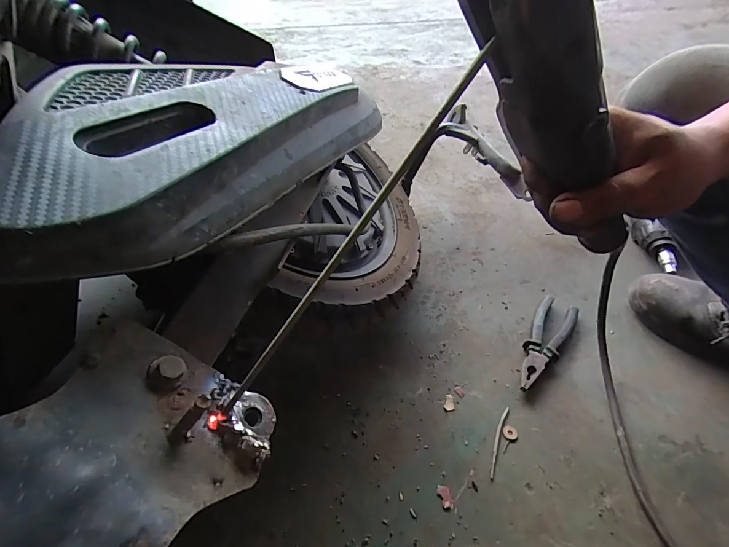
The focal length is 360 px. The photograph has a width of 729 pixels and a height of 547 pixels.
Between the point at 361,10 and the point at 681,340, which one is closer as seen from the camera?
the point at 681,340

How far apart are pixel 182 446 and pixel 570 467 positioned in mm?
447

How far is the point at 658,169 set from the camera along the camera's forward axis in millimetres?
212

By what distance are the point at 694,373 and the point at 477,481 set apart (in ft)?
1.186

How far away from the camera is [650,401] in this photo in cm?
49.2

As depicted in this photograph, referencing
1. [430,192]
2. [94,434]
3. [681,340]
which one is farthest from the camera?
[430,192]

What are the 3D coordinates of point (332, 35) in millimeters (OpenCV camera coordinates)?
(-129, -974, 1485)

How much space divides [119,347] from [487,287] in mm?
544

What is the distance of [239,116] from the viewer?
268mm

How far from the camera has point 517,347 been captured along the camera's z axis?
1.799 ft

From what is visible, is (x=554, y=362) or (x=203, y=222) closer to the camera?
(x=203, y=222)

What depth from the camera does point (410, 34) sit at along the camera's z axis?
1496 mm

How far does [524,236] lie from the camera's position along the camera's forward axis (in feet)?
2.297

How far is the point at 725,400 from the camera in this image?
0.495 metres

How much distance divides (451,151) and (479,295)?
440mm

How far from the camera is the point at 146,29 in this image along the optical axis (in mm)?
550

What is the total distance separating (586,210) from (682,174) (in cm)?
6.0

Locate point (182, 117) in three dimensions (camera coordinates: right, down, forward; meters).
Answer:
(-0.130, -0.111, 0.259)

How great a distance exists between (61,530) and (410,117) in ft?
3.455

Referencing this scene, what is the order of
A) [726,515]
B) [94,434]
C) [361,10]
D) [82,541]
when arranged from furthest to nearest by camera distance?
[361,10] > [726,515] > [94,434] > [82,541]

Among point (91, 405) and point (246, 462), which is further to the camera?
point (246, 462)

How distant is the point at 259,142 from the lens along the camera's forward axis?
267 millimetres

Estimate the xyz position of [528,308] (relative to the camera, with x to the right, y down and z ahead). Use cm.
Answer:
(26.6, 5.6, 58.9)
